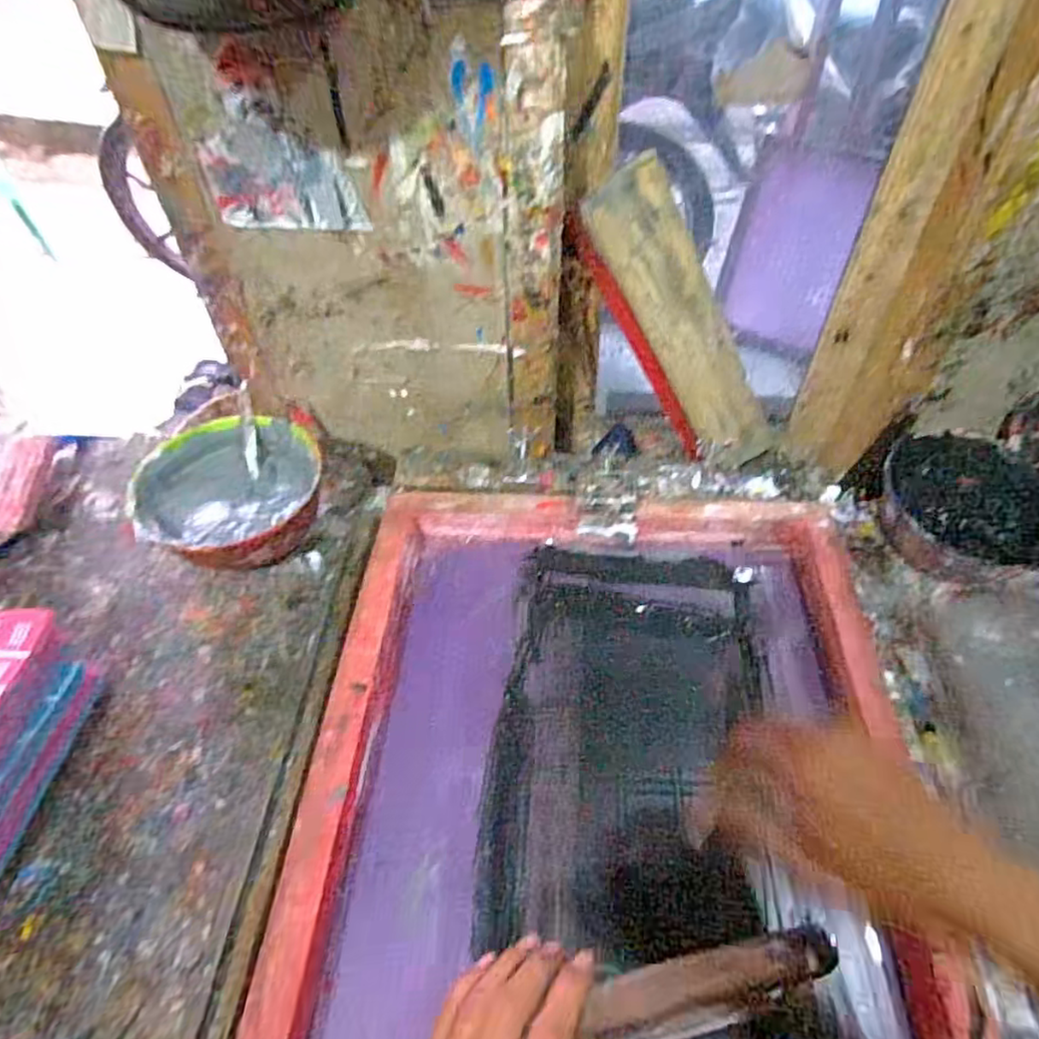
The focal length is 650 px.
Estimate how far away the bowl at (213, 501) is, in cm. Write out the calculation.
Edge pixels: (127, 491), (320, 491)
Actual span ≈ 19.4 cm
Apparent span = 320 − 127 = 193 px
Distance = focal length × actual span ÷ apparent span = 650 × 19.4 ÷ 193 = 65.3 cm
